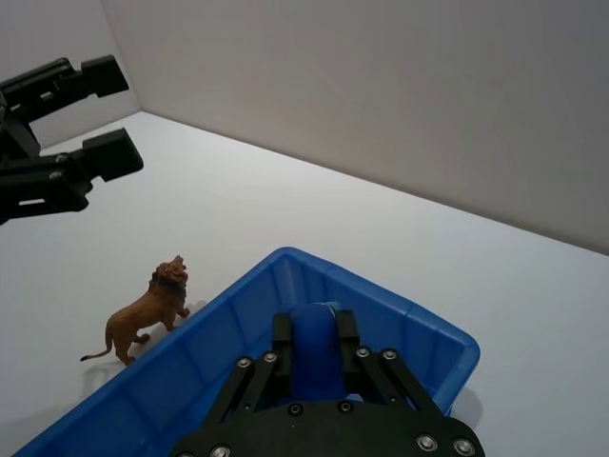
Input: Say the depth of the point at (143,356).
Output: Roughly 25.9 centimetres
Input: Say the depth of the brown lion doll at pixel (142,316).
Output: Roughly 32.8 centimetres
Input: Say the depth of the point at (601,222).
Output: Roughly 36.3 centimetres
